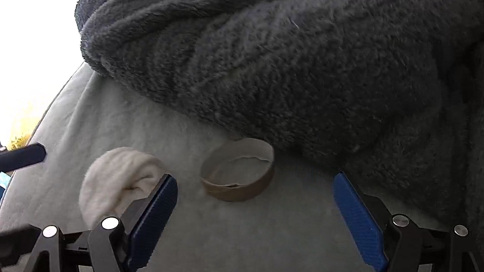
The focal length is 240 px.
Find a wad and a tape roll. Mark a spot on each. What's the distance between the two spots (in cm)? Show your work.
Wad: at (119, 178), depth: about 13.5 cm
Tape roll: at (237, 174), depth: about 17.6 cm
Offset in the image plane: about 7.8 cm
Depth offset = 17.6 - 13.5 = 4.1 cm
Straight-line distance = sqrt(offset in the image plane^2 + depth offset^2) = sqrt(7.8^2 + 4.1^2) = 8.8 cm
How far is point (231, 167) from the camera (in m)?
0.180
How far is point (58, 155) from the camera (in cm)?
18.7
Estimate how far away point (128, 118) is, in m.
0.233
